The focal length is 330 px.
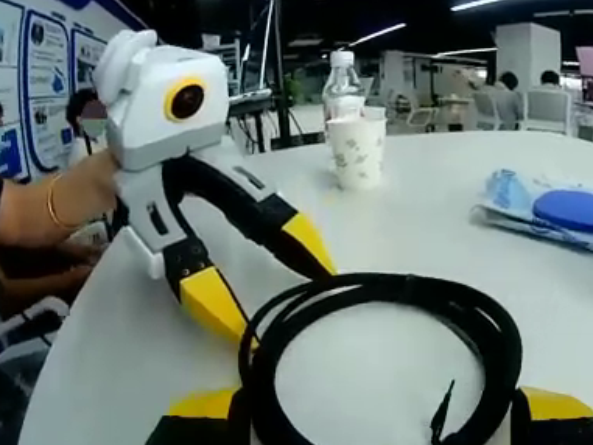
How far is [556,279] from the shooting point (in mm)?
173

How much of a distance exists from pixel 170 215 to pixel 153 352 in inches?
3.22

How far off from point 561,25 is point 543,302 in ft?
16.961

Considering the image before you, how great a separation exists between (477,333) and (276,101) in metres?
0.883

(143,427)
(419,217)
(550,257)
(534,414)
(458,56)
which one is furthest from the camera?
(458,56)

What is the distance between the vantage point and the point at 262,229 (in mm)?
210

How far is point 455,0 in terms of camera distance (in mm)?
3426

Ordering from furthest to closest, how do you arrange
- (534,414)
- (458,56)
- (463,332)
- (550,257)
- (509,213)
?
(458,56) > (509,213) > (550,257) > (463,332) > (534,414)

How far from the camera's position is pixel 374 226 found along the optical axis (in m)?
0.301

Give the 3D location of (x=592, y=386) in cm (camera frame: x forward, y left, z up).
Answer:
(9.1, -13.1, -7.4)

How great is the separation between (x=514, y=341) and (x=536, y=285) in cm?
8.2

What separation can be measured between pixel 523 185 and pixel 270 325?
298 mm

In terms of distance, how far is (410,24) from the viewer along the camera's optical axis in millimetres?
4263

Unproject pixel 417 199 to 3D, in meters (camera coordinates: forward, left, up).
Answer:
(0.354, -0.135, 0.027)

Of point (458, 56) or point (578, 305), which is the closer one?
point (578, 305)

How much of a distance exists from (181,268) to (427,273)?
0.158m

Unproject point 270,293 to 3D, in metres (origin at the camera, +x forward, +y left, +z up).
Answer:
(0.221, 0.019, -0.047)

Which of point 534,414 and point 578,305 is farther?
point 578,305

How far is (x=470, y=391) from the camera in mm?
116

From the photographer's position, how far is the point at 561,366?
0.110 metres

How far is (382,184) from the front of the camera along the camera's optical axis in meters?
0.424

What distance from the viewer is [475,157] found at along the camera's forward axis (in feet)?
1.789

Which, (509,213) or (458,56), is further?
(458,56)
